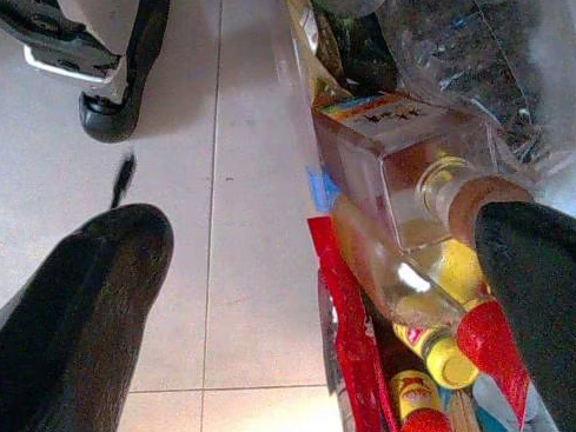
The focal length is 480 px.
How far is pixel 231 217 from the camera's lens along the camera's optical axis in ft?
2.137

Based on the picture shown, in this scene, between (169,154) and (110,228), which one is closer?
(110,228)

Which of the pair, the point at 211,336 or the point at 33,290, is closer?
the point at 33,290

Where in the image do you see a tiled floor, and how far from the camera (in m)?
[216, 145], 0.614 m

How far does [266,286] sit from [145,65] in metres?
0.354

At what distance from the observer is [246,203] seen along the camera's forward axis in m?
0.648

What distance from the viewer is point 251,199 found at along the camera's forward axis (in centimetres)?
64.7

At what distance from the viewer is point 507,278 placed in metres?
0.094

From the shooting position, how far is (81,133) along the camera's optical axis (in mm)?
576

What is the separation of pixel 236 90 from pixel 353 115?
13.10 inches

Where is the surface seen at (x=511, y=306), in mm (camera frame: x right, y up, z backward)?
(42, -17, -94)

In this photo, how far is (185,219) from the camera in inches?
25.18

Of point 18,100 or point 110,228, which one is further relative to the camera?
point 18,100

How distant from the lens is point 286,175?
641 millimetres

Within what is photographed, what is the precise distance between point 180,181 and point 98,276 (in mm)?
569

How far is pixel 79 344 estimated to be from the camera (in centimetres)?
6.0

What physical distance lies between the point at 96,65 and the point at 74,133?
29.0cm

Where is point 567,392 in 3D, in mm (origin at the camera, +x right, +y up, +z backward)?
(43, -27, -79)
